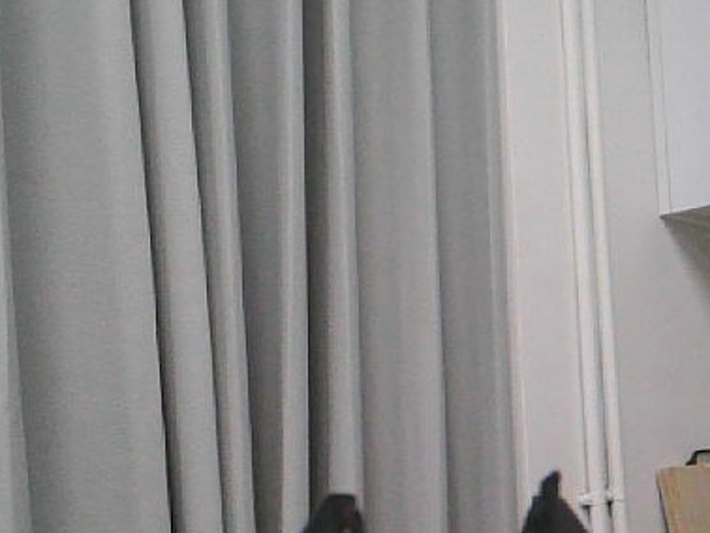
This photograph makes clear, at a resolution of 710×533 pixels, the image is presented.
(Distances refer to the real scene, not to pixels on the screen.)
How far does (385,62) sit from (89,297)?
1.298ft

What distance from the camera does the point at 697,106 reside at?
1.243 m

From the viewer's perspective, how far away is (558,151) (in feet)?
3.733

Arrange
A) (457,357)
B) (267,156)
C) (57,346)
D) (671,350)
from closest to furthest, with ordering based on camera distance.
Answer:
(57,346) < (267,156) < (457,357) < (671,350)

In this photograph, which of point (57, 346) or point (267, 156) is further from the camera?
point (267, 156)

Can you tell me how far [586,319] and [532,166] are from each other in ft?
0.662

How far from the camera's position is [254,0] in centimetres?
85.3

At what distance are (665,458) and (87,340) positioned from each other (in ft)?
2.621

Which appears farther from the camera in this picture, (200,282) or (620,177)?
(620,177)

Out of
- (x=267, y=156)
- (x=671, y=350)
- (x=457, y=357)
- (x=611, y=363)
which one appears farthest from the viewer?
(x=671, y=350)

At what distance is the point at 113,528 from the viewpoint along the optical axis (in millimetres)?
734

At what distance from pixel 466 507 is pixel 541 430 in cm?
14.4

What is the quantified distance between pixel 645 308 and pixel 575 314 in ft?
0.432

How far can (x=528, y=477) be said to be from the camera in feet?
3.426

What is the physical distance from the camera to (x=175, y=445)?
2.539 feet

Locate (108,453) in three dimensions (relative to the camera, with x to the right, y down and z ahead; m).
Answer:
(-0.189, 0.145, 0.735)

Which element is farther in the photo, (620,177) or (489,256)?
(620,177)

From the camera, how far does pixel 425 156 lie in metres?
0.943

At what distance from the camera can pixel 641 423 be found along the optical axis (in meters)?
1.170

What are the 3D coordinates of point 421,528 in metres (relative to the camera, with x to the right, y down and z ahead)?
(0.067, 0.265, 0.927)

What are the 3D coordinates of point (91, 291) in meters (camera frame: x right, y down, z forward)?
(-0.199, 0.020, 0.727)

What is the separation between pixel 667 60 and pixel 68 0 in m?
0.857

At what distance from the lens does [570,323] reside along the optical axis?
3.678ft
